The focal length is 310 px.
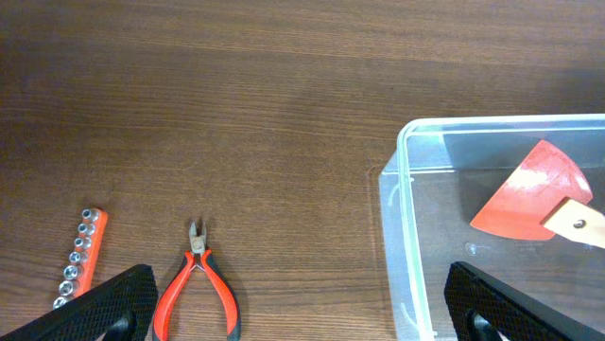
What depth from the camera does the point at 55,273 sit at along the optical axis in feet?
0.923

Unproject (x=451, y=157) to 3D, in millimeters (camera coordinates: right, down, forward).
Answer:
(141, -13, 294)

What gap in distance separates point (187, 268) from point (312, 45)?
280 mm

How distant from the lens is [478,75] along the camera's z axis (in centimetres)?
36.3

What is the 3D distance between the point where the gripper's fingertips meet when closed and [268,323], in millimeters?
208

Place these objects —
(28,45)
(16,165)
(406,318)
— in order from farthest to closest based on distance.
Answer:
(28,45), (16,165), (406,318)

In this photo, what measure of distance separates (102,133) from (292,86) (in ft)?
0.693

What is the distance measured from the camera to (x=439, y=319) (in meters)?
0.279

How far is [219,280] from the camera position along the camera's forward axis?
0.276 metres

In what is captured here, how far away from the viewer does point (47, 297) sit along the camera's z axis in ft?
0.901

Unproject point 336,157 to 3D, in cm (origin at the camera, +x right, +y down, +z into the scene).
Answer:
(3.4, -1.5, 32.5)

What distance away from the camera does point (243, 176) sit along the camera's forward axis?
0.315 m

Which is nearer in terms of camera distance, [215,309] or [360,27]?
[215,309]

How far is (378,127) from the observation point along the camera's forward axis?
33.7cm

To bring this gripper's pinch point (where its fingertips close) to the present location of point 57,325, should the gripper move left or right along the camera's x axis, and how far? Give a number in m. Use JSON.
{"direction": "left", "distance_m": 0.047}

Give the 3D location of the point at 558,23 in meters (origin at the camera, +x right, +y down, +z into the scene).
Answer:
(0.327, -0.191, 0.391)

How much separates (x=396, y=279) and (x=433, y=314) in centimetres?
4.4

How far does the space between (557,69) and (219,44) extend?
1.343 feet

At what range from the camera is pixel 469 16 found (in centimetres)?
39.0

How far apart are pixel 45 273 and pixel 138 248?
0.277 feet

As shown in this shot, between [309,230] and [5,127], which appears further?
[5,127]

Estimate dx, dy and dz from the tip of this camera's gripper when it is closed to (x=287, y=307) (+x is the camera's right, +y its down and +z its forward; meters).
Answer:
(-0.014, 0.089, 0.183)

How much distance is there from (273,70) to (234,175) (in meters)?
0.133

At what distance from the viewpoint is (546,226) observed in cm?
28.3

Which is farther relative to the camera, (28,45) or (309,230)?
(28,45)

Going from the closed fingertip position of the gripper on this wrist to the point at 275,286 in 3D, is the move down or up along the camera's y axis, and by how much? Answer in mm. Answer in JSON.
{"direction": "down", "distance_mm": 72}

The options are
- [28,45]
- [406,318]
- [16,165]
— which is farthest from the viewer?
[28,45]
